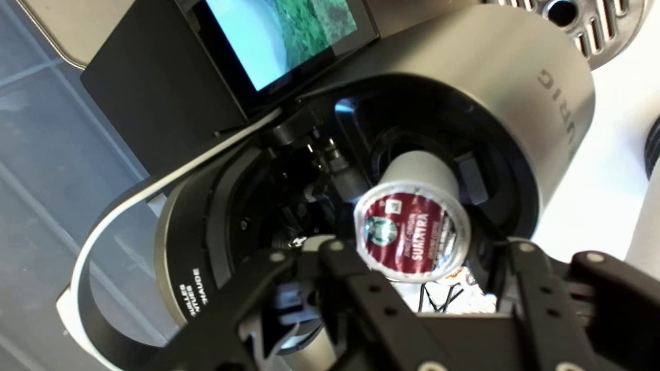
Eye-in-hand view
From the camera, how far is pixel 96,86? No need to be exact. 13 in
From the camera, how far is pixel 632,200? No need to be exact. 17 in
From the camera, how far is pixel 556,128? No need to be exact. 7 in
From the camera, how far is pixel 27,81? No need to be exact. 17 in
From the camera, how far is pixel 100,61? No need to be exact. 11 in
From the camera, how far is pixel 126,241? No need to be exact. 20 in
